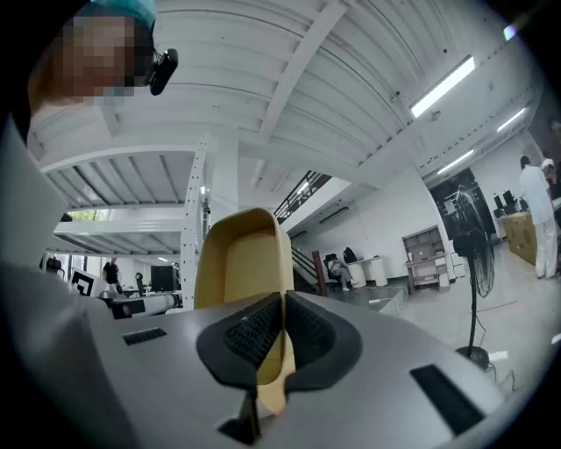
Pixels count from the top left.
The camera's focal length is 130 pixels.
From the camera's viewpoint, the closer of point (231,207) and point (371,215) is point (231,207).
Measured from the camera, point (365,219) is 3.71 m away.
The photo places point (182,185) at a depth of 0.84 m.
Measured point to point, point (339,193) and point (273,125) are 2.31 m apart.
